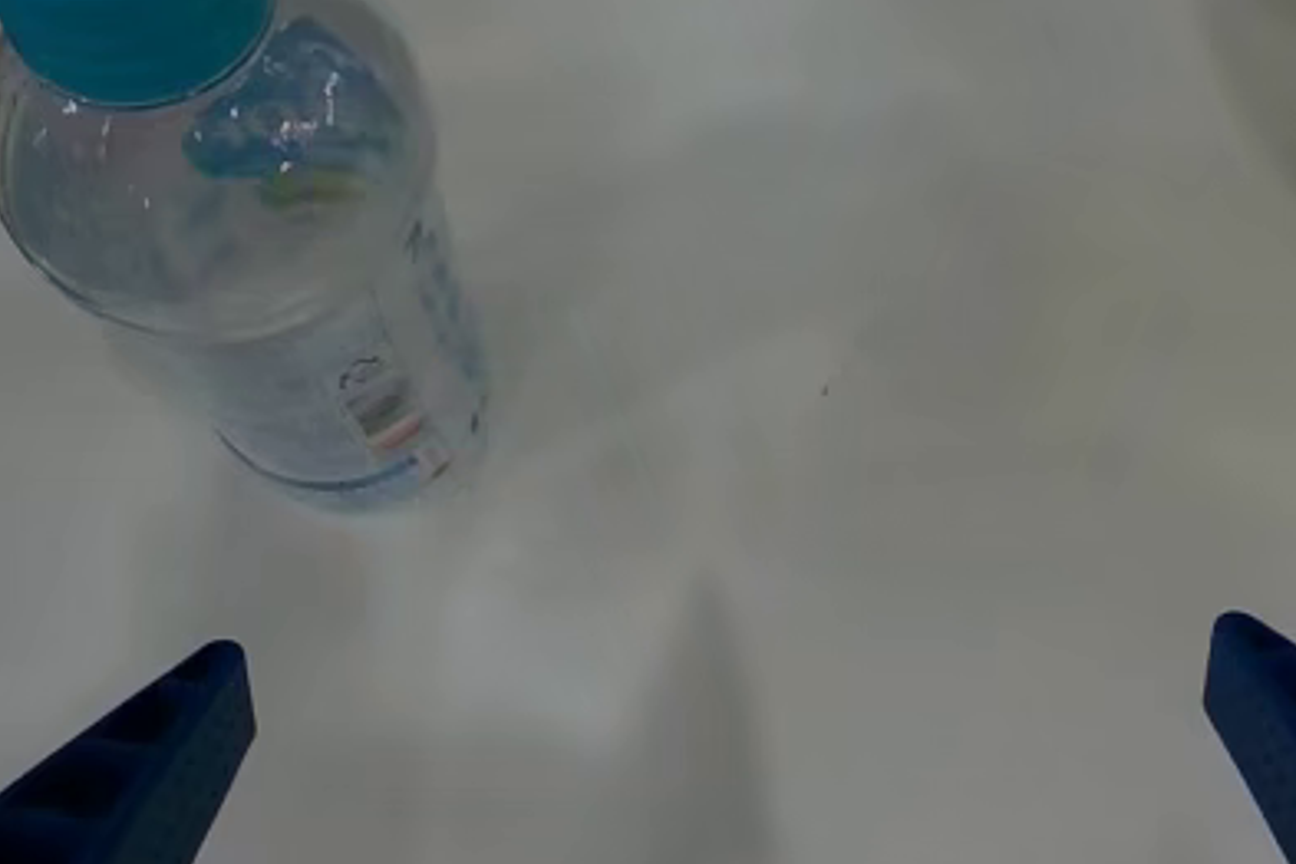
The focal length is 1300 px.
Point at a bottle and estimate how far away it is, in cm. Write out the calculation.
Position in the image: (248, 183)
Edges: (67, 291), (363, 5)
Size in the image = sqrt((363 - 67)^2 + (291 - 5)^2) = 412 px
Actual size ≈ 5.9 cm
Depth = focal length * actual size / size in the image = 1300 * 5.9 / 412 = 18.6 cm
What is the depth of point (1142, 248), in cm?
37.5
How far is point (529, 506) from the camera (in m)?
0.327
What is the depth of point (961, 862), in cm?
30.9
